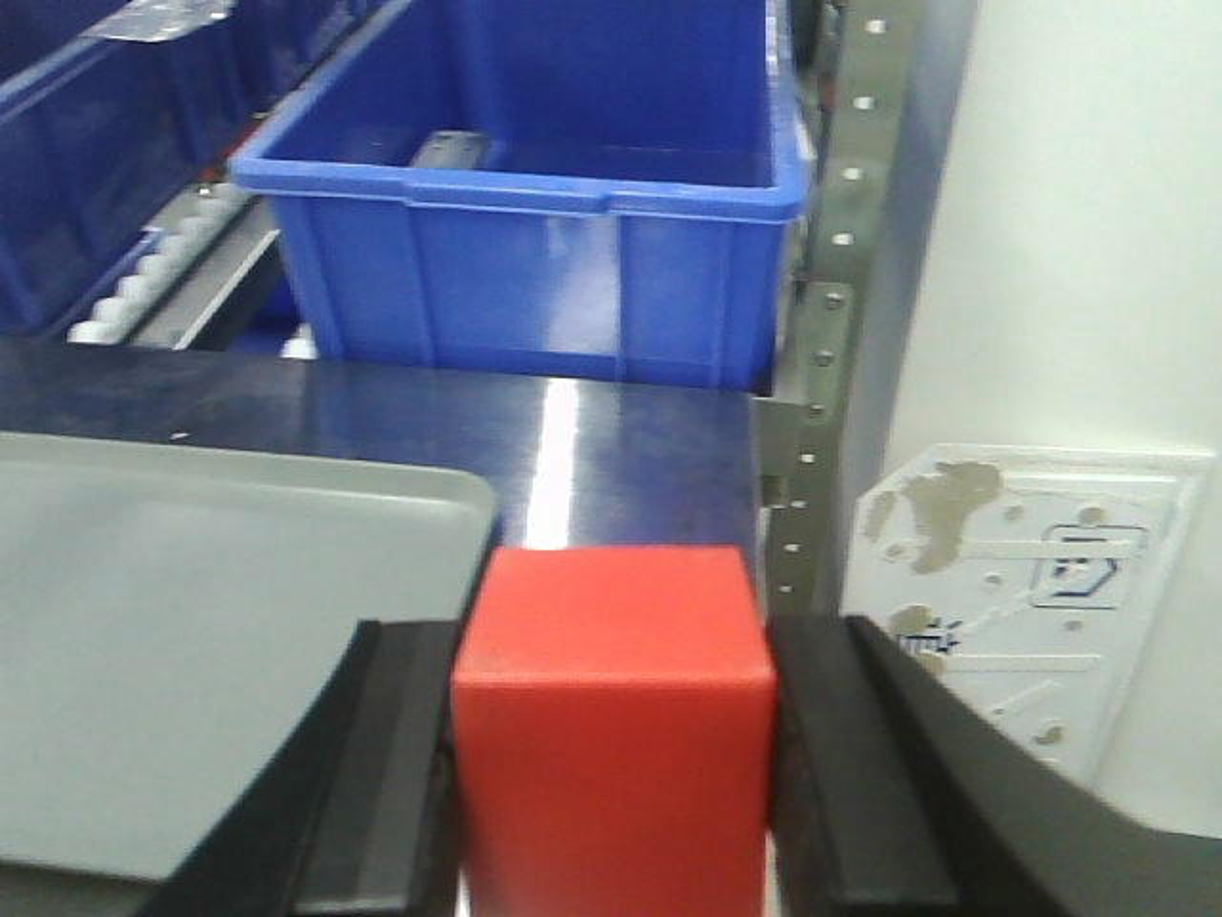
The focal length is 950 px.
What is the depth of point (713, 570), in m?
0.119
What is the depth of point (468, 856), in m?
0.101
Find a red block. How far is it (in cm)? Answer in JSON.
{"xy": [617, 679], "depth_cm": 9.7}
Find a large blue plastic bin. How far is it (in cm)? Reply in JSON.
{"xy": [608, 247], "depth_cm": 59.6}
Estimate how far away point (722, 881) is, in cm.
10.5
